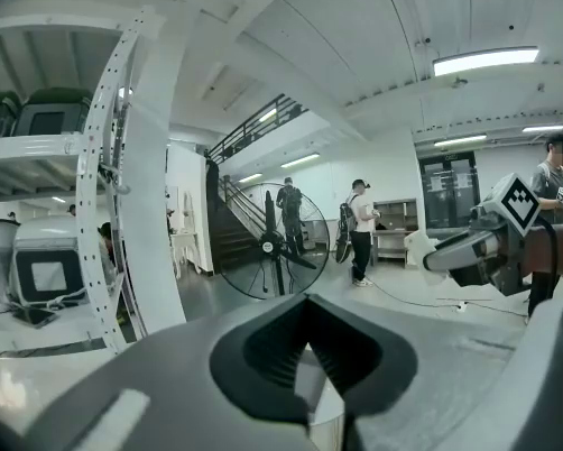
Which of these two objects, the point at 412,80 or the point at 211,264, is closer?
the point at 412,80

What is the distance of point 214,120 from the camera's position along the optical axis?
18.444 feet

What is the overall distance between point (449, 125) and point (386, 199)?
7.407 feet

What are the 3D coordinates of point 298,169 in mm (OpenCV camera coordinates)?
(434, -1440, 4212)

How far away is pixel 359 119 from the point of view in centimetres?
248.3

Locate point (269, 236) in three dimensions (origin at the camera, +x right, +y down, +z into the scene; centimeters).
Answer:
(-7.4, 6.7, 106.8)

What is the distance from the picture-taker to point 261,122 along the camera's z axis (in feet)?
12.868

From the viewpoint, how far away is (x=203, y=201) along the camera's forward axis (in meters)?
2.715

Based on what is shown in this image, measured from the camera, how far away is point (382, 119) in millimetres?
2412

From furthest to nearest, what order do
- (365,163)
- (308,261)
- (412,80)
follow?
(365,163) > (412,80) > (308,261)

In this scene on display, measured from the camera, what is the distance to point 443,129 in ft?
7.626

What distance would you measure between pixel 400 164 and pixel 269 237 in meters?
3.150

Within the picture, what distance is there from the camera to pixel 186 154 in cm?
317.8

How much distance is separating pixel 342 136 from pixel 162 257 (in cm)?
372.1

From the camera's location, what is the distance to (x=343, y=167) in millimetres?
3462

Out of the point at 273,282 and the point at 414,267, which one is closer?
the point at 273,282

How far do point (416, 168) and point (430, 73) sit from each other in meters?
1.790

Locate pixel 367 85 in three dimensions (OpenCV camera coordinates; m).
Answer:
(1.095, -1.857, 1.631)

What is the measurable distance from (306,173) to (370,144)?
1680 mm

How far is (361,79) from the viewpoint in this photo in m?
1.520

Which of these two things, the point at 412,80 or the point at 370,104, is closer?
the point at 412,80

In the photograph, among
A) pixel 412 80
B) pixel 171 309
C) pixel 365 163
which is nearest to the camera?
pixel 171 309

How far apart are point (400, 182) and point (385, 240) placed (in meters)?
1.228
